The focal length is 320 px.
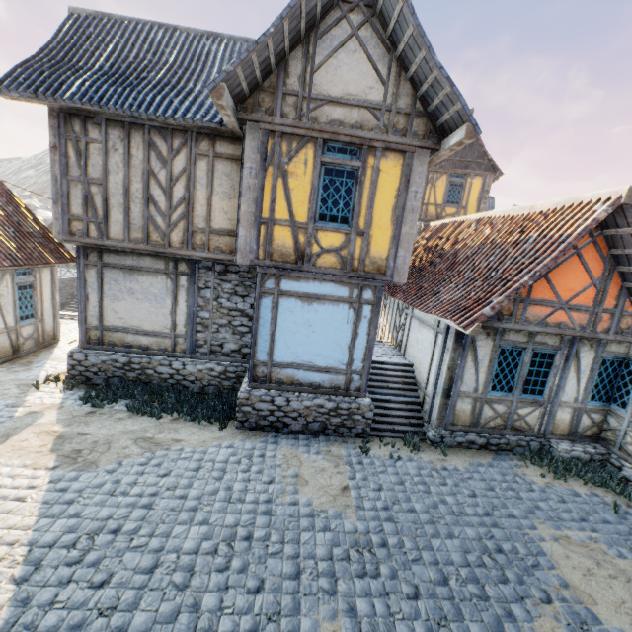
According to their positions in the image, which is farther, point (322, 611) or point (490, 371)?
point (490, 371)

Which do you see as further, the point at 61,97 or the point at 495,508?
the point at 61,97

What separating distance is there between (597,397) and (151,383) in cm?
1213

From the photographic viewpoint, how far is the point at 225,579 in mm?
4328

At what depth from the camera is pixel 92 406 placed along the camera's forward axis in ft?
25.7

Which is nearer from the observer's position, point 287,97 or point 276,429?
point 287,97

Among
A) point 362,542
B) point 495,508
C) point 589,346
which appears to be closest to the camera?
point 362,542

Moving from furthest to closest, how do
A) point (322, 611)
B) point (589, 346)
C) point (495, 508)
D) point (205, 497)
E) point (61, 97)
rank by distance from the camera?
point (589, 346), point (61, 97), point (495, 508), point (205, 497), point (322, 611)

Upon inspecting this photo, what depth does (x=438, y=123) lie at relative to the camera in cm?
677

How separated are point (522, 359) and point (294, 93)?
26.8ft

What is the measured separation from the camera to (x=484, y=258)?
328 inches

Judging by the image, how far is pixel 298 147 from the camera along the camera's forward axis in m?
6.84

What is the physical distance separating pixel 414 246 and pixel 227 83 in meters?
10.1

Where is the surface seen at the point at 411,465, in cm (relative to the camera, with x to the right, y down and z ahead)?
(218, 343, 723)

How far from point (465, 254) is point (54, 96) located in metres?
10.8

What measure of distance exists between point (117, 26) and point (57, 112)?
3340mm

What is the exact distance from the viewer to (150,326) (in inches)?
353

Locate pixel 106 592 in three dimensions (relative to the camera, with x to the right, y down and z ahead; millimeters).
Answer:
(-2656, 3494, 4000)

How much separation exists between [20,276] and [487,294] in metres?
13.4

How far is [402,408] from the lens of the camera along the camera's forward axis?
8.81 m

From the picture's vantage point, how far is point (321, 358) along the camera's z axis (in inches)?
308

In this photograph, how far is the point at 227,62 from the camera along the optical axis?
8.30 m

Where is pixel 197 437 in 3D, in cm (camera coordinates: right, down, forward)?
(-271, 281, 727)
